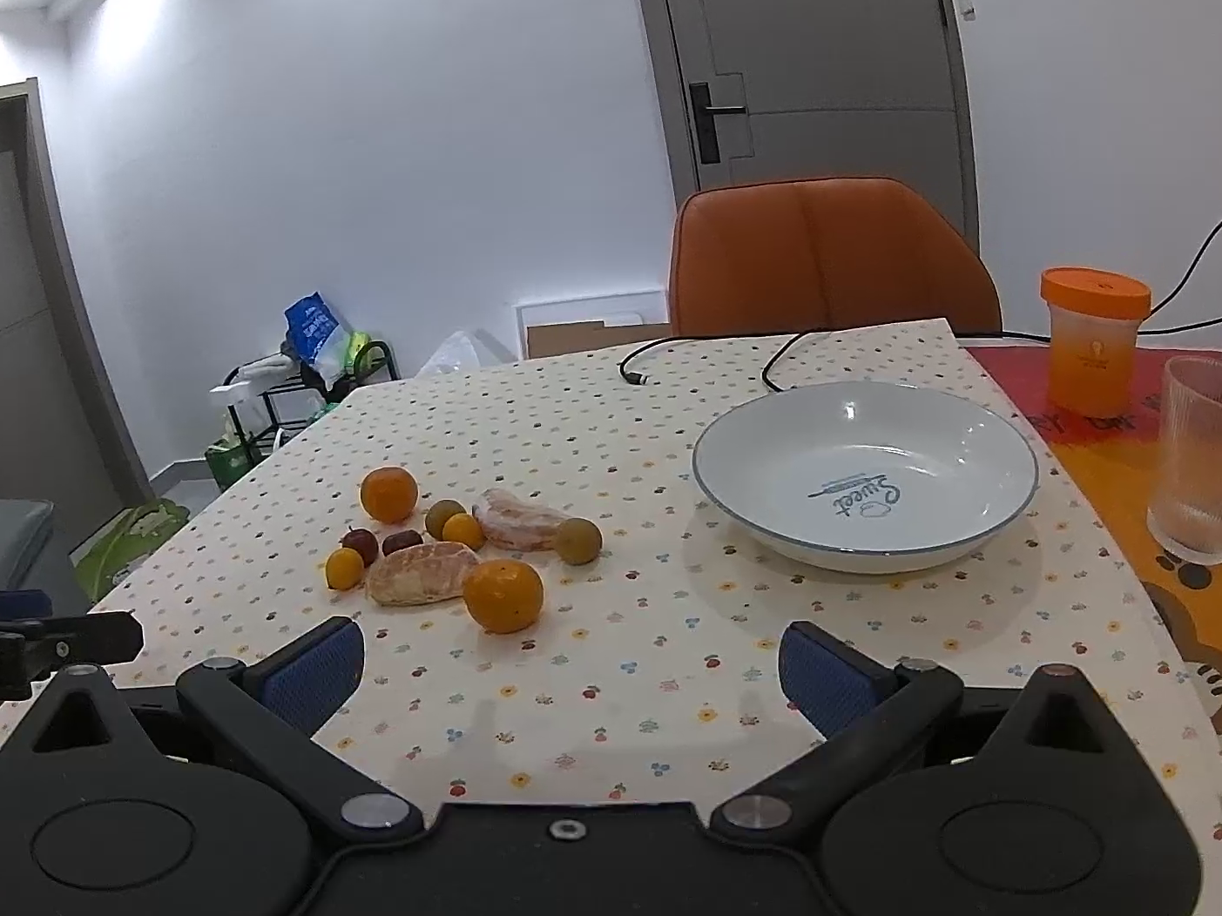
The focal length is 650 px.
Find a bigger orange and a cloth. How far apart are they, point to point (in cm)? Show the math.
Bigger orange: pixel (503, 595), depth ≈ 31.4 cm
Cloth: pixel (644, 690), depth ≈ 27.4 cm
Offset in the image plane ≈ 7.4 cm
Depth offset = 31.4 - 27.4 = 4.0 cm
Distance = sqrt(offset in the image plane^2 + depth offset^2) = sqrt(7.4^2 + 4.0^2) = 8.4 cm
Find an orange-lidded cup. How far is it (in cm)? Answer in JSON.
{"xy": [1098, 312], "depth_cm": 35.7}
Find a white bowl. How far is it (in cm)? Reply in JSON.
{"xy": [856, 477], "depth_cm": 38.4}
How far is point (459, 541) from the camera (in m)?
0.394
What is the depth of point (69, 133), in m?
1.915
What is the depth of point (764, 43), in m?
1.433
